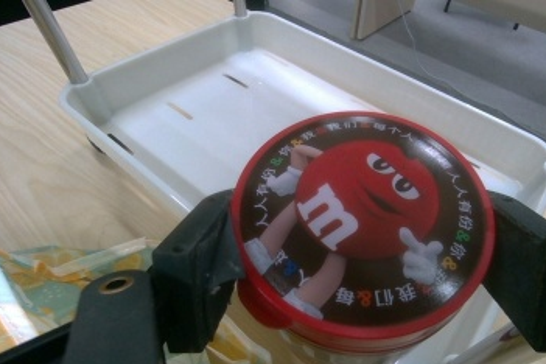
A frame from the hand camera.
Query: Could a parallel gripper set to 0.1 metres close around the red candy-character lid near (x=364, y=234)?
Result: yep
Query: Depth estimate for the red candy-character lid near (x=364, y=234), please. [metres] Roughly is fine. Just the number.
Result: 0.08
